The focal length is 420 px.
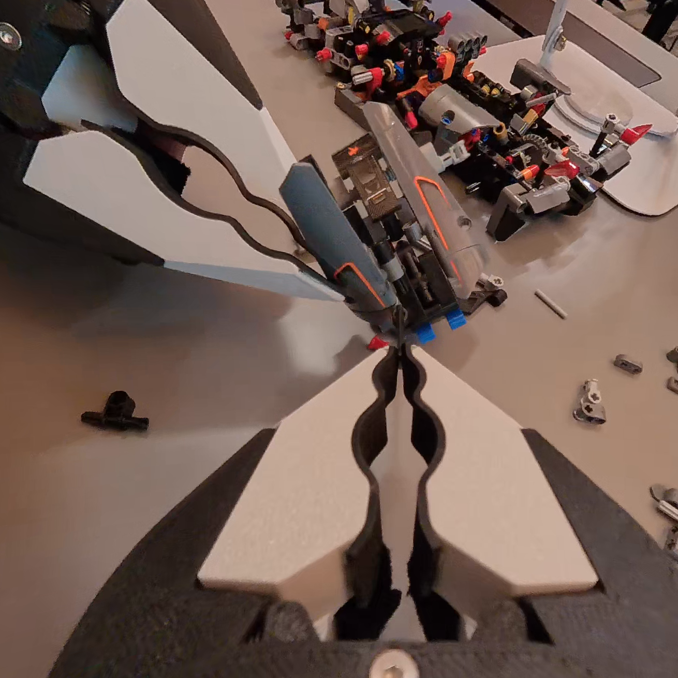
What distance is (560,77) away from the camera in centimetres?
38.2

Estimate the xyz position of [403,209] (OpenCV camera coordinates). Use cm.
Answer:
(3.1, -5.8, 19.6)

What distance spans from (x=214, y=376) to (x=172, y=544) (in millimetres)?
135

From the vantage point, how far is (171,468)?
176 millimetres

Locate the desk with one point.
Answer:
[601, 268]

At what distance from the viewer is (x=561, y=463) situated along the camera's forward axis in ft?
0.254

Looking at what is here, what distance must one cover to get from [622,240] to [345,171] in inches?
8.46

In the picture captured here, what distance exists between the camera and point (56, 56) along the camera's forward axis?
5.80 inches

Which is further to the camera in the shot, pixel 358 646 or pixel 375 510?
pixel 375 510

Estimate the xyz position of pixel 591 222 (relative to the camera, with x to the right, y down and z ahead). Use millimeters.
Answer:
(183, -83, 288)

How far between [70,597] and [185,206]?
0.139m

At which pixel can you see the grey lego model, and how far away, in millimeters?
(402,225), 194 millimeters

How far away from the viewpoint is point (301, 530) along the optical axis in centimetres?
7.0

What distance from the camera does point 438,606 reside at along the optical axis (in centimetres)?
14.8

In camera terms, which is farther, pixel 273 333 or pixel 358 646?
pixel 273 333

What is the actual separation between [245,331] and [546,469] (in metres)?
0.166

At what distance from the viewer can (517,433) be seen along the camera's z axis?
0.284 ft

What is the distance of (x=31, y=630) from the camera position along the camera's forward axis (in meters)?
0.142
